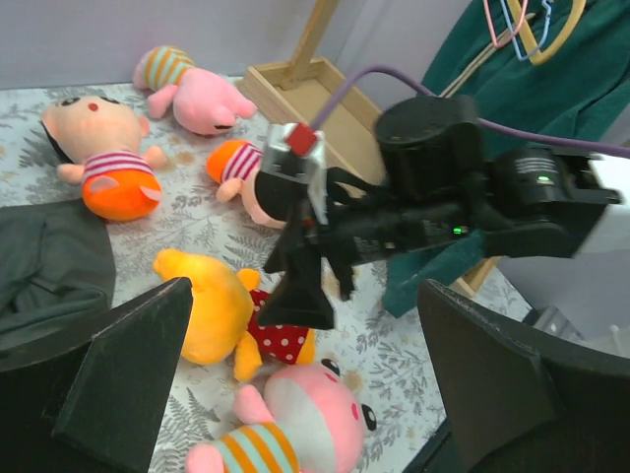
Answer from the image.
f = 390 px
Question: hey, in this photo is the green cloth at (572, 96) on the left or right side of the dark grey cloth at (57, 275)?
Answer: right

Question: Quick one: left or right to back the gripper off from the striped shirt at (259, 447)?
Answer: right

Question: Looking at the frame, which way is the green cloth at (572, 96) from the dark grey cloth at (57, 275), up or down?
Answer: up

